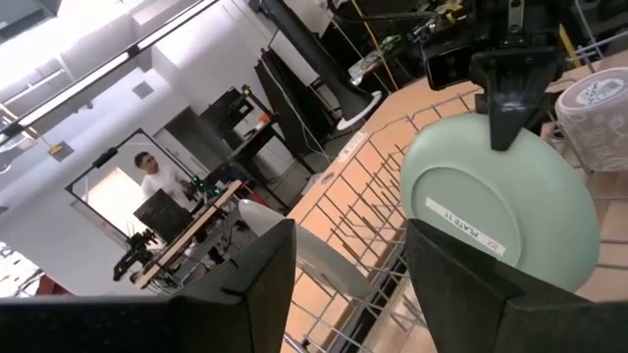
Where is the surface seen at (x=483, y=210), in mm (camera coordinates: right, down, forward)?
(145, 27, 275)

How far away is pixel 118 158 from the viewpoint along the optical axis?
3330mm

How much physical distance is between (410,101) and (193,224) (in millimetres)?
2300

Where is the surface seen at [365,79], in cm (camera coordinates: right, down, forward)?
(37.5, -76.6, 243.9)

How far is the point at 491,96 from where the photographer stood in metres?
0.25

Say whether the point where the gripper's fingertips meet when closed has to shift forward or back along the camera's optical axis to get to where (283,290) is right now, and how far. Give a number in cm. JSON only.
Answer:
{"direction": "back", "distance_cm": 2.5}

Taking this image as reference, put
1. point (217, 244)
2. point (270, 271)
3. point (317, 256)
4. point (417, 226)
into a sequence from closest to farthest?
point (270, 271) < point (417, 226) < point (317, 256) < point (217, 244)

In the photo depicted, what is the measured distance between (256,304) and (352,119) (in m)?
2.19

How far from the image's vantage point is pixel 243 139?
10.588 ft

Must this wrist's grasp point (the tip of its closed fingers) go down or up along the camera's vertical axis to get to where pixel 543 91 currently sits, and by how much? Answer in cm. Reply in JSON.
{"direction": "up", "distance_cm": 8.6}

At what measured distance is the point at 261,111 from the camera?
10.649 feet

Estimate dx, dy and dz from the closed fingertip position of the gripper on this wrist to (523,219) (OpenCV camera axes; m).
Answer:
(0.152, 0.012, 0.137)

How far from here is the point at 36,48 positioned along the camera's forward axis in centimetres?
251.5

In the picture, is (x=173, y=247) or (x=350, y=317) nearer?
(x=350, y=317)

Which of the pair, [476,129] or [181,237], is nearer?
[476,129]

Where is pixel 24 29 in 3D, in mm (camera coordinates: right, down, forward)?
(-2118, -1083, 2280)

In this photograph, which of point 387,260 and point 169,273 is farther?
point 169,273

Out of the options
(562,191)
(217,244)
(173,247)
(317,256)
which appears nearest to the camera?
(562,191)

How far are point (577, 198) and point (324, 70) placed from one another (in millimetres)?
2071

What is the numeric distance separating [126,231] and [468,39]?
150.29 inches

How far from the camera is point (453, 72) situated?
1.013ft

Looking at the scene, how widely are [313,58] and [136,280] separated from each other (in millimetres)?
2388

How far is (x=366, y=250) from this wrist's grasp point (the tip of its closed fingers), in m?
0.64

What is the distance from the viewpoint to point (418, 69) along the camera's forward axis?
253.0 cm

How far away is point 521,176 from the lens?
0.24 metres

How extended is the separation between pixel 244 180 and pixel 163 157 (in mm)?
1032

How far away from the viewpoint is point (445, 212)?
0.31 meters
